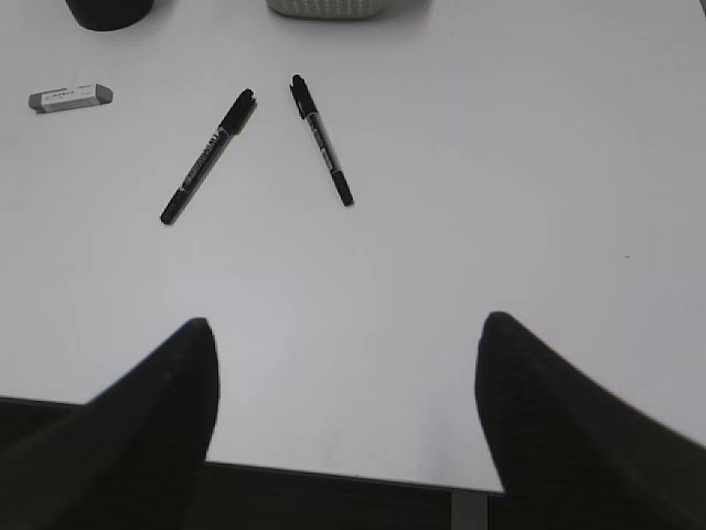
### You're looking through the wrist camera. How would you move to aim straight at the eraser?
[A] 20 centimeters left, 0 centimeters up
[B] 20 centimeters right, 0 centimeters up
[A] 20 centimeters left, 0 centimeters up

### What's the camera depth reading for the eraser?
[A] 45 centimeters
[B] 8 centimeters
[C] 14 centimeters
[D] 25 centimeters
[A] 45 centimeters

